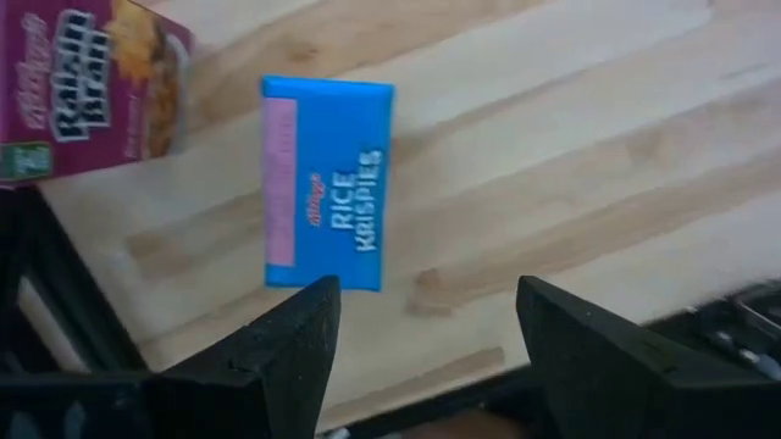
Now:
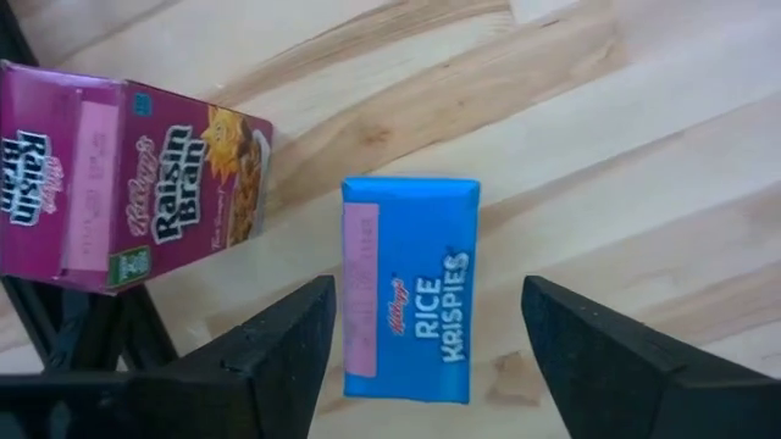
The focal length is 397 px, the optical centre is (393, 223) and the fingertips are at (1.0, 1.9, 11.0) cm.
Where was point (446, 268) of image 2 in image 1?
[360, 163]
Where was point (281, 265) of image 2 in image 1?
[203, 186]
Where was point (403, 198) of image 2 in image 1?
[322, 95]
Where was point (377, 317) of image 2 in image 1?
[295, 209]
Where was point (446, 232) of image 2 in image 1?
[361, 130]
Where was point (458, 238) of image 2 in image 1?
[372, 136]
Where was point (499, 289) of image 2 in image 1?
[420, 210]
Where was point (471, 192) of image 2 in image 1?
[386, 94]
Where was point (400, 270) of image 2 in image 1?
[318, 164]
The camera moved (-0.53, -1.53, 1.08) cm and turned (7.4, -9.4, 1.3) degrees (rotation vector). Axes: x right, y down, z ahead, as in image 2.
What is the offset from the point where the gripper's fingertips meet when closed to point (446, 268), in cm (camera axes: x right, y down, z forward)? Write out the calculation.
Same point in image 1: (360, 163)
Lens distortion: small
Corrected for the turn = (360, 163) rotated by (-7.4, 9.4, -1.3) degrees = (425, 215)
Shift in y = 215 - 268 = -53 px
Pixels from centre = 215 - 223 = -8 px
Depth = (focal length * move down - pixels from centre * move ahead) / shift = (397 * (-1.53) - (-8) * 1.08) / (-53) = (-607.41 - (-8.64)) / (-53) = -598.77 / (-53) = 11.3 cm
Right of the camera = (x - centre x) * depth / focal length = (446 - 393) * 11.3 / 397 = 1.5 cm
Down from the camera = (y - centre y) * depth / focal length = (268 - 223) * 11.3 / 397 = 1.3 cm
From the fingertips = (right, down, depth) - fingertips = (1.5, 1.3, 11.3) - (1.0, 1.9, 11.0) = (0.5, -0.6, 0.3) cm
If I closed now, would that point be between the fingertips? maybe
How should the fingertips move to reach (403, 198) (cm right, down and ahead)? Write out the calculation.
Same point in image 1: (322, 95)
Lens distortion: small
Corrected for the turn = (322, 95) rotated by (-7.4, 9.4, -1.3) degrees = (387, 152)
Shift in y = 152 - 198 = -46 px
Pixels from centre = 152 - 223 = -71 px
Depth = (focal length * move down - pixels from centre * move ahead) / shift = (397 * (-1.53) - (-71) * 1.08) / (-46) = (-607.41 - (-76.68)) / (-46) = -530.73 / (-46) = 11.5 cm
Right of the camera = (x - centre x) * depth / focal length = (403 - 393) * 11.5 / 397 = 0.3 cm
Down from the camera = (y - centre y) * depth / focal length = (198 - 223) * 11.5 / 397 = -0.7 cm
From the fingertips = (right, down, depth) - fingertips = (0.3, -0.7, 11.5) - (1.0, 1.9, 11.0) = (-0.7, -2.6, 0.5) cm
If I closed now, would that point be between the fingertips? no
